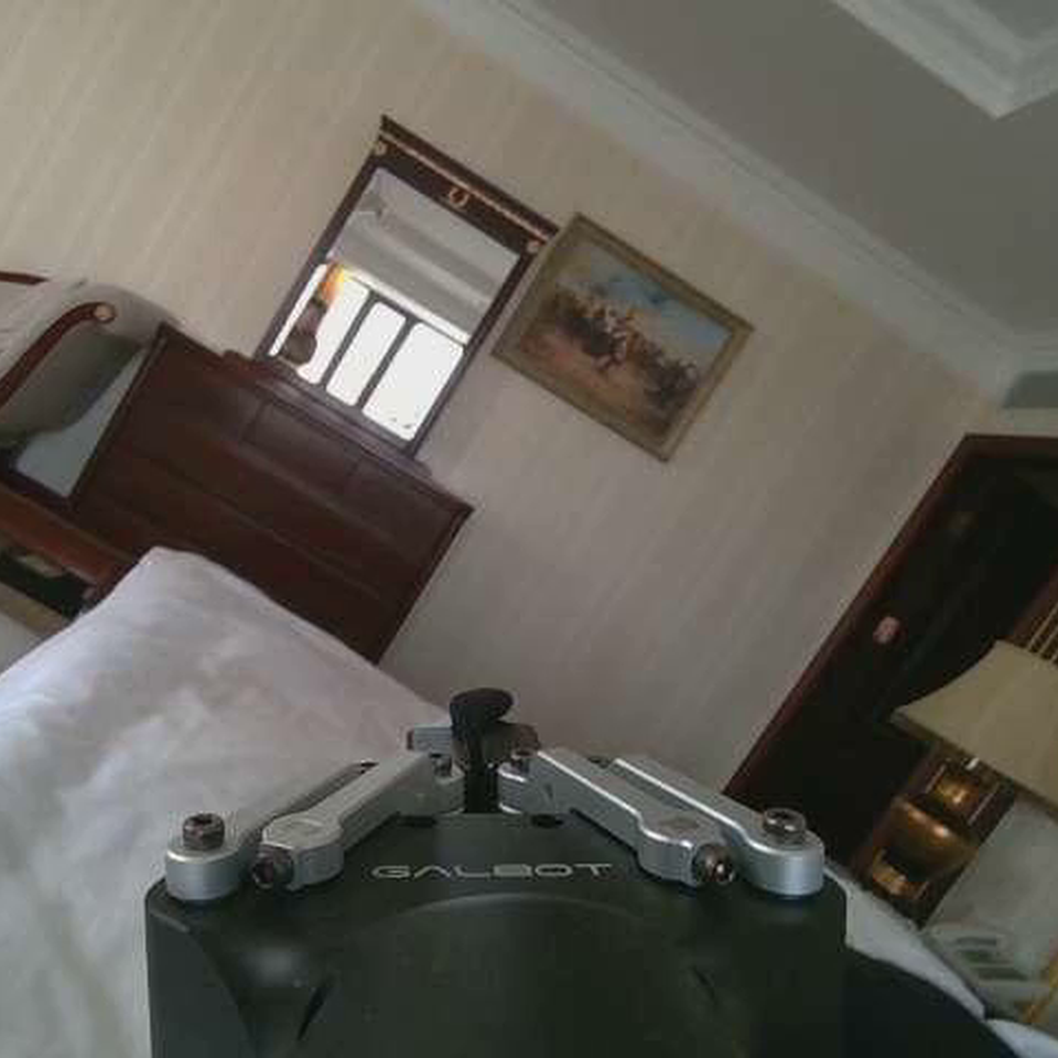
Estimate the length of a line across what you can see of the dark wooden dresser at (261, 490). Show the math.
Actual span ≈ 114.0 cm
Edge pixels: (117, 413), (425, 579)
Span in the image = √((425 − 117)² + (579 − 413)²) = 350 px
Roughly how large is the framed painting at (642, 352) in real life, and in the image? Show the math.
Actual span ≈ 80.4 cm
Edge pixels: (532, 281), (708, 394)
Span in the image = √((708 − 532)² + (394 − 281)²) = 209 px
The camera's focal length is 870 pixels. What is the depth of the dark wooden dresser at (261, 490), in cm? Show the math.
Depth = focal length × actual span / span in the image = 870 × 114.0 / 350 = 283.4 cm
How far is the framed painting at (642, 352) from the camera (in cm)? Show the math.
Depth = focal length × actual span / span in the image = 870 × 80.4 / 209 = 334.7 cm
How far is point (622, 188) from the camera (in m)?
3.219
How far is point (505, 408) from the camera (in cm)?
331.2
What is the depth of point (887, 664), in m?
3.360
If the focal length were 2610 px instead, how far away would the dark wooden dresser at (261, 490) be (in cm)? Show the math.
Depth = focal length × actual span / span in the image = 2610 × 114.0 / 350 = 850.1 cm
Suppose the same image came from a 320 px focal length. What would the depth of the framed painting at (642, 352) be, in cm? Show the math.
Depth = focal length × actual span / span in the image = 320 × 80.4 / 209 = 123.1 cm
